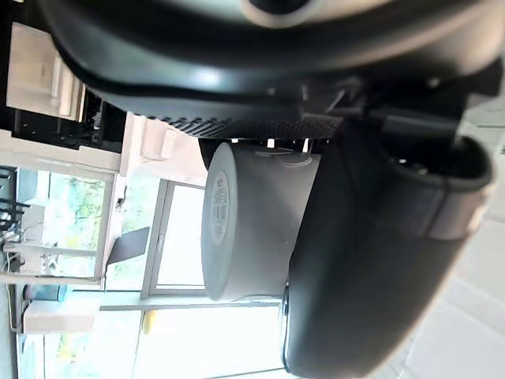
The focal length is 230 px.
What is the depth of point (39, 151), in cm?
113.6
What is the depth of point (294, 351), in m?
0.063
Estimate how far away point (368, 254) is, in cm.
4.4
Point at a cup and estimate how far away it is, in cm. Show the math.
Location: (253, 229)
Endpoints: (242, 299), (266, 147)
Apparent size = √((266 - 242)² + (299 - 147)²) = 154 px
Physical size ≈ 5.4 cm
Distance = focal length · physical size / apparent size = 230 · 5.4 / 154 = 8.1 cm
